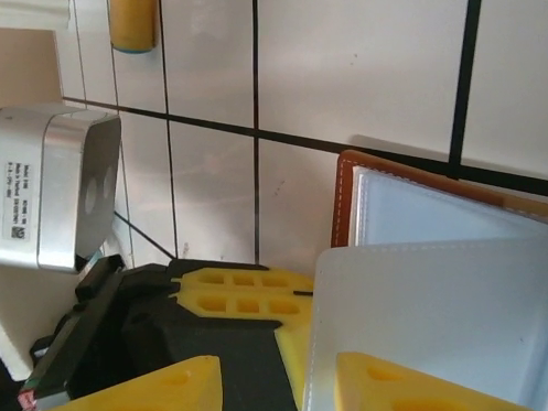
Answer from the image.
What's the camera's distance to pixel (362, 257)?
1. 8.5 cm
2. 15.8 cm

1

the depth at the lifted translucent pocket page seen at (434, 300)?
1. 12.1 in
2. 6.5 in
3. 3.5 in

3

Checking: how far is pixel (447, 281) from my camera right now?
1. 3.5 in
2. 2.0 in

1

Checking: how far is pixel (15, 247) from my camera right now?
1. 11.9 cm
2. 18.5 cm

1

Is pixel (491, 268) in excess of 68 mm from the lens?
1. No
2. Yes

2

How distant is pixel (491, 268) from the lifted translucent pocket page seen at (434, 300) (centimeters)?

1.4 cm

